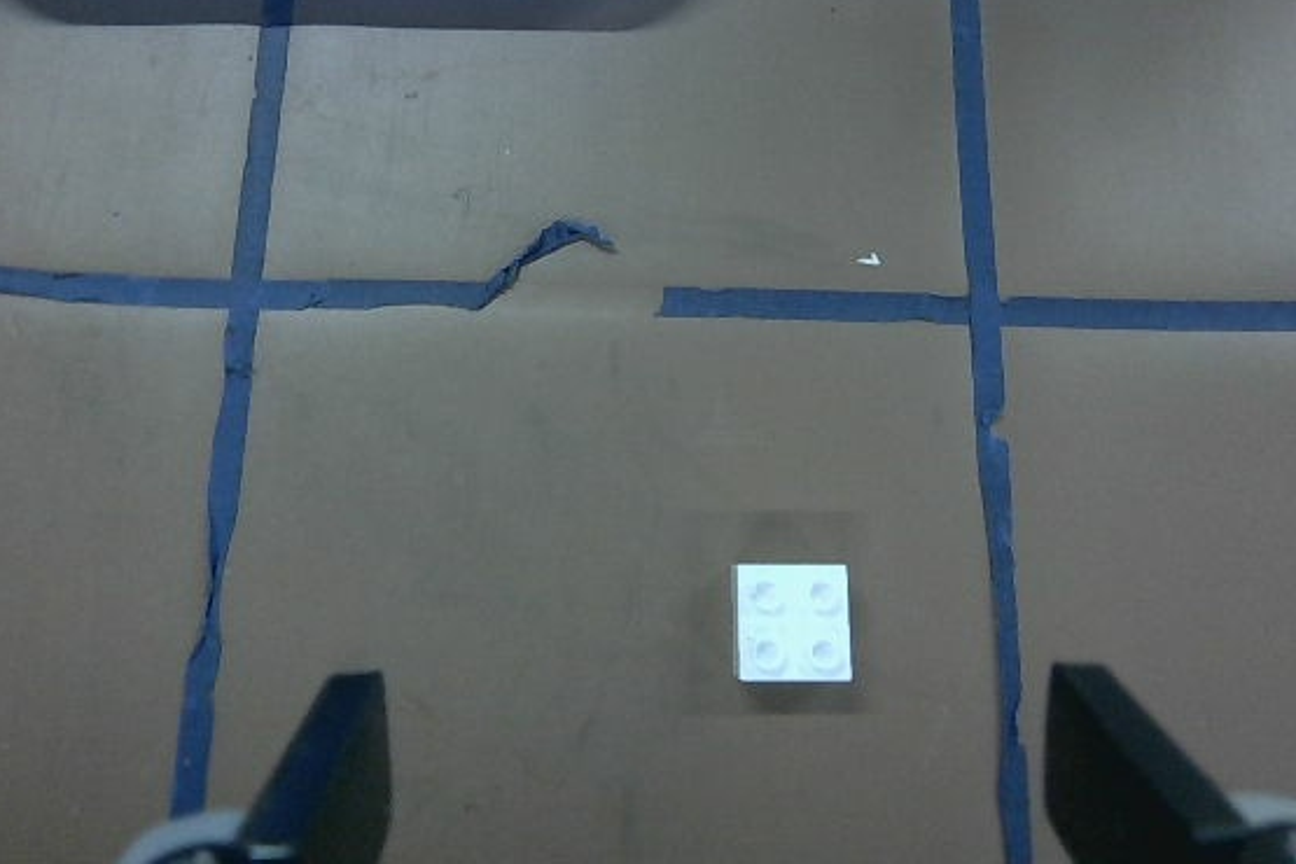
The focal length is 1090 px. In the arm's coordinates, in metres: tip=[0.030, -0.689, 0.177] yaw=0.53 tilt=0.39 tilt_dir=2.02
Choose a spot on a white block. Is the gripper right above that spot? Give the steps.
White block: at (790, 605)
Spot straight below the gripper: (659, 652)
Error right in the picture ≈ 0.037 m
Error up in the picture ≈ 0.012 m
Picture right, in the arm's axes = (cos(yaw), sin(yaw)) = (cos(0.53), sin(0.53)) = (0.863, 0.506)
Picture up, in the arm's axes = (-sin(yaw), cos(yaw)) = (-0.506, 0.863)
Move = error right × picture right + error up × picture up = 0.037 × (0.863, 0.506) + 0.012 × (-0.506, 0.863) = (0.026, 0.029) m
New position = tip + move = (0.030, -0.689) + (0.026, 0.029) = (0.056, -0.660) m
Distance to move = √(0.026² + 0.029²) = 0.039 m
Lined up (within 0.02 m)? 0.039 ≥ 0.02, so no
